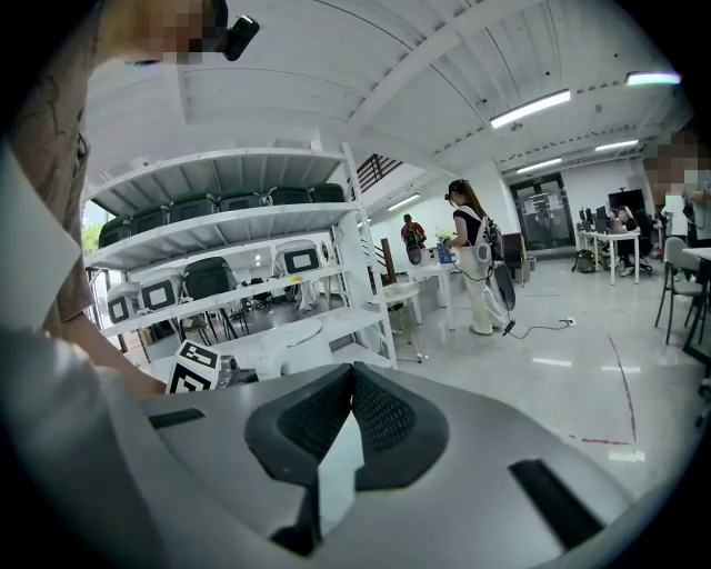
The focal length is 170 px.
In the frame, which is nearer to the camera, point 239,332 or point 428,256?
point 239,332

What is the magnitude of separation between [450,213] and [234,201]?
188.98 inches

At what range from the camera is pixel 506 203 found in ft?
9.417

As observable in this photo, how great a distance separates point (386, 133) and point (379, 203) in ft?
9.408

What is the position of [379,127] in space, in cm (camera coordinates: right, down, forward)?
(33.2, -228.6, 196.4)

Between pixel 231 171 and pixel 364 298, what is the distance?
159.2 centimetres

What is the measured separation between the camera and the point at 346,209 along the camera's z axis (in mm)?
1135

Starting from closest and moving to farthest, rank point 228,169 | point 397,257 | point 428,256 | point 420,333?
point 228,169
point 420,333
point 428,256
point 397,257

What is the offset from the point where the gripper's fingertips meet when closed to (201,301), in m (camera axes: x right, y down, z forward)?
(-0.779, 0.051, 0.562)

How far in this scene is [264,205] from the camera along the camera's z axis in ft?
3.258

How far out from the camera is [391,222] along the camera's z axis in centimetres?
564.6

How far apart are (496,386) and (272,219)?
1956 millimetres

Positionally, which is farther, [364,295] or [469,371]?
[364,295]

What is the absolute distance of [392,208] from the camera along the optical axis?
5249 millimetres

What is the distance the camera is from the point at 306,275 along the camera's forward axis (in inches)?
38.08

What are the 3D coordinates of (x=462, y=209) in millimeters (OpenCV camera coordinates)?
(1018, -692, 1391)

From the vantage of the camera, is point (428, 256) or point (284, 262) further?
point (428, 256)

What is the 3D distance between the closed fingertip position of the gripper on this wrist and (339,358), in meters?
1.630

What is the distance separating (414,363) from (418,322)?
2.992 feet

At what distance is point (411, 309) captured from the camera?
2.670 meters

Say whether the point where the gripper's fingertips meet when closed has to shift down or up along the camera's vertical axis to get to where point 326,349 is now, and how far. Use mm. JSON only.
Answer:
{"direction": "down", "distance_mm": 96}

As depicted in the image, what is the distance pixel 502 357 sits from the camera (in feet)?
3.716

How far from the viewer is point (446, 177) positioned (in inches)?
151.43

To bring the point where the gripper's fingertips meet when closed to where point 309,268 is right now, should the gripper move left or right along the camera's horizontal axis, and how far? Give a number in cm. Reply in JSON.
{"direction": "left", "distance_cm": 32.9}

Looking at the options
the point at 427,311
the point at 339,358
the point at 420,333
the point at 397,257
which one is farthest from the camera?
the point at 397,257

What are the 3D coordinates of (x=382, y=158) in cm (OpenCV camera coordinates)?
(73.0, -349.0, 412.2)

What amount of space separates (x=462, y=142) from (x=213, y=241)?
4.075 metres
